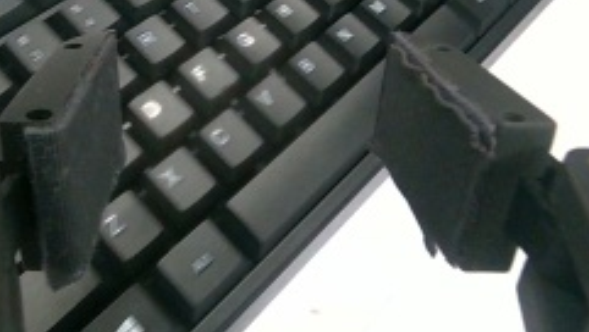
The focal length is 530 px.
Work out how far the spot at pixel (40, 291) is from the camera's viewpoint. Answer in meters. approx. 0.118 meters
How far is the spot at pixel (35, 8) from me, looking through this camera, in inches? approx. 5.8 inches
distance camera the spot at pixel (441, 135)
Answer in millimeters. approx. 97 millimeters
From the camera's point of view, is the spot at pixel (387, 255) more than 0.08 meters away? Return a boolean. true
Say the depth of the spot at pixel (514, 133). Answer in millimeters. approx. 85 millimeters
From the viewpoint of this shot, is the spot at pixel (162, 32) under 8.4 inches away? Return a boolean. true
